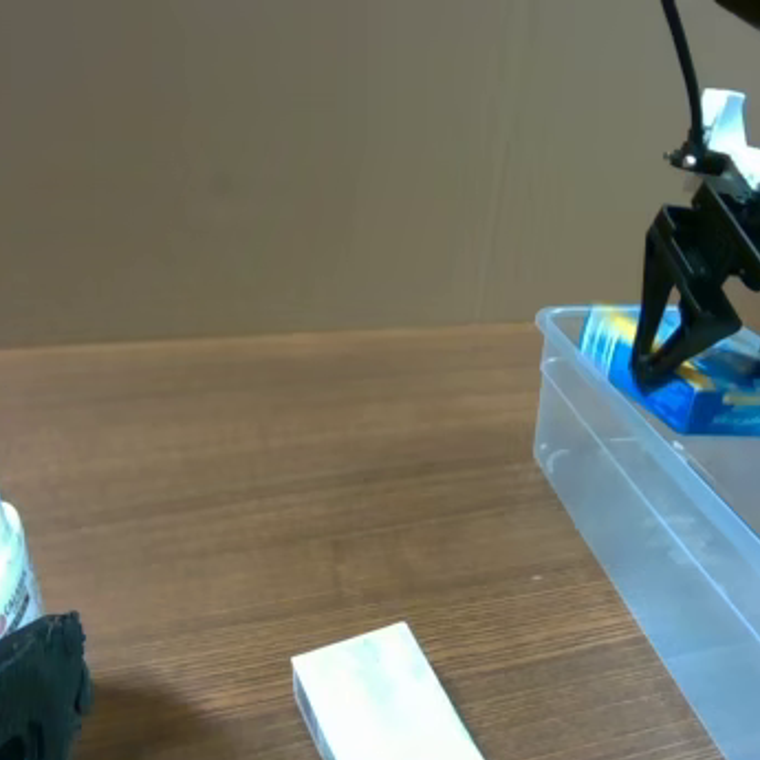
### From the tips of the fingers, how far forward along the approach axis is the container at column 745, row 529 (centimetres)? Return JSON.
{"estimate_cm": 15}

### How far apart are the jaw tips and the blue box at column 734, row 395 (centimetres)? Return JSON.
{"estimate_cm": 30}

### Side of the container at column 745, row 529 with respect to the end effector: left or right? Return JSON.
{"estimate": "right"}

